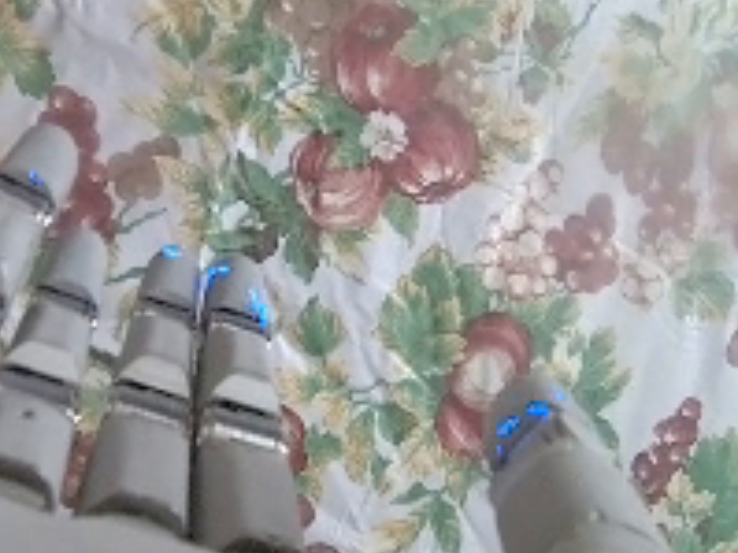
Depth ordering question: pixel <235, 64> in front of pixel <673, 180> relative to the camera? True or false? True.
How far off is pixel <439, 551> from whoever took this picture? Tell me briefly. About 58.7 cm.
Find the depth of pixel <335, 384>. Tell me briefly. It's 56.0 cm away.
Compute the depth of pixel <394, 272> in camera coordinates. Tell me briefly. Maybe 56.8 cm.
